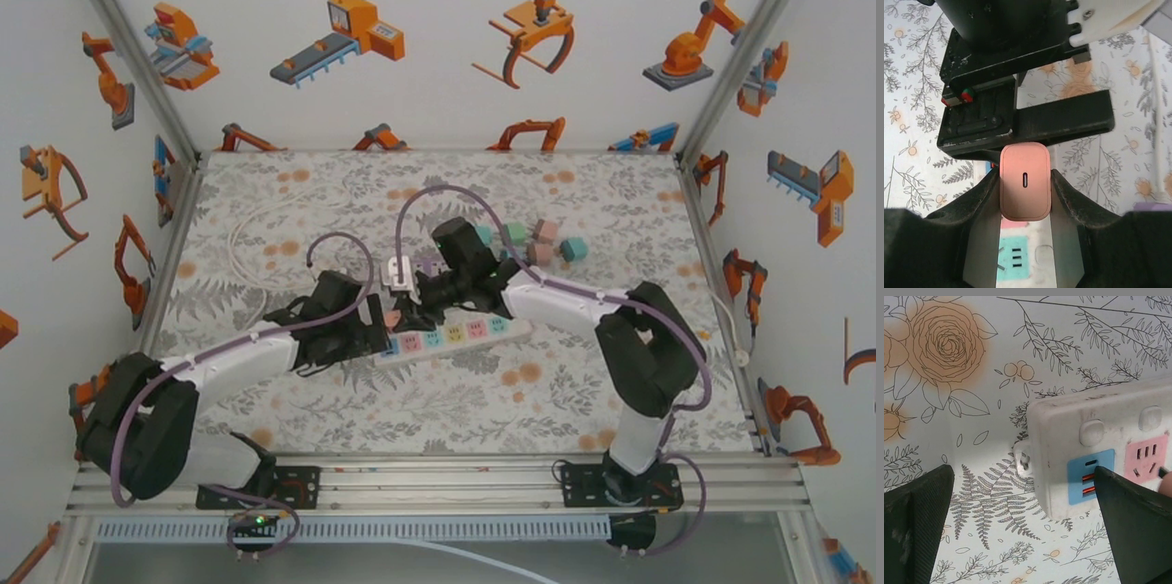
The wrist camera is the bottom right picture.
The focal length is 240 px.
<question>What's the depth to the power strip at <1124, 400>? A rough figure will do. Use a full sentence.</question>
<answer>From the lens, the power strip at <1124, 400> is about 14 centimetres away.</answer>
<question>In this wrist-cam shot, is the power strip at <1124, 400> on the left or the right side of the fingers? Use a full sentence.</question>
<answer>With the gripper as reference, the power strip at <1124, 400> sits to the right.</answer>
